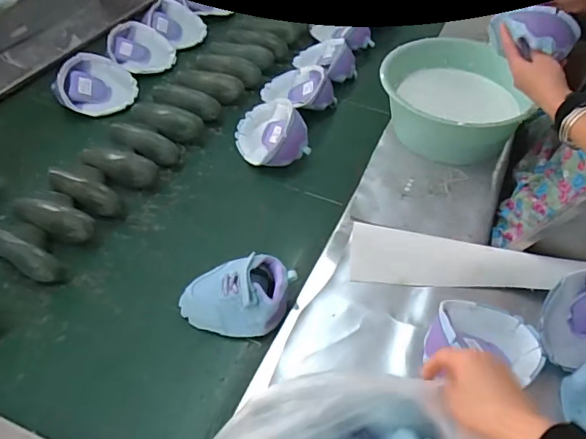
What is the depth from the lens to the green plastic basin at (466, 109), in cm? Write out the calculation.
Edges: (390, 107), (535, 107)
Physical size across the line of sight ≈ 30.5 cm
Size in the image = 535 − 390 = 145 px
Focal length ≈ 470 px
Distance from the camera = focal length × physical size ÷ size in the image = 470 × 30.5 ÷ 145 = 98.9 cm
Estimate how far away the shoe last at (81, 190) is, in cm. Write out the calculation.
Edges: (48, 173), (124, 211)
Physical size across the line of sight ≈ 15.1 cm
Size in the image = √((124 − 48)² + (211 − 173)²) = 85 px
Distance from the camera = focal length × physical size ÷ size in the image = 470 × 15.1 ÷ 85 = 83.5 cm
